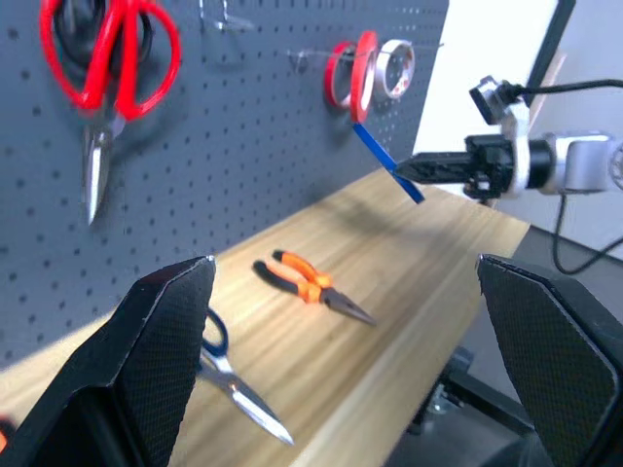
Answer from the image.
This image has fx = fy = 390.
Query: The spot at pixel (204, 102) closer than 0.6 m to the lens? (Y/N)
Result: Y
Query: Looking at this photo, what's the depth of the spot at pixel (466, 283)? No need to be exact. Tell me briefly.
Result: That's 0.49 m.
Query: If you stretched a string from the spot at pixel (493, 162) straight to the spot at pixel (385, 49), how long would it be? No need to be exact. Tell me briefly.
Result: Estimated: 0.25 m.
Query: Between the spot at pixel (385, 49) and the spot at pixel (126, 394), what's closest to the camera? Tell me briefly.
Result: It looks like the spot at pixel (126, 394) is nearer.
